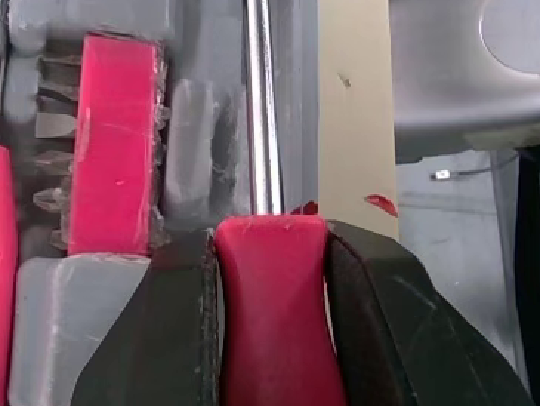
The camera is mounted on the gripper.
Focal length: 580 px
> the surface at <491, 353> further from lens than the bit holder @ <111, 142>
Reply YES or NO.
NO
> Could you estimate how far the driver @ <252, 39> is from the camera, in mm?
117 millimeters.
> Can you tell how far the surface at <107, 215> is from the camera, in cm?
It's about 11.1 centimeters away.
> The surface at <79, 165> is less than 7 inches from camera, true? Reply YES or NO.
YES
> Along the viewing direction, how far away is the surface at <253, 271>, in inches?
3.5 inches, roughly.
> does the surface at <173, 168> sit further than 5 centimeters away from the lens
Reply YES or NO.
YES
